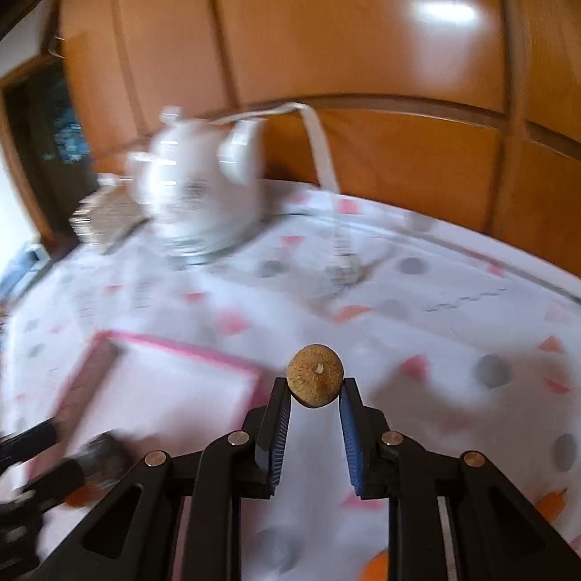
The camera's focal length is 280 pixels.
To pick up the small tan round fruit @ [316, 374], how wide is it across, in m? 0.026 m
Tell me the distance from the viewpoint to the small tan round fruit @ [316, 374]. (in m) 0.116 m
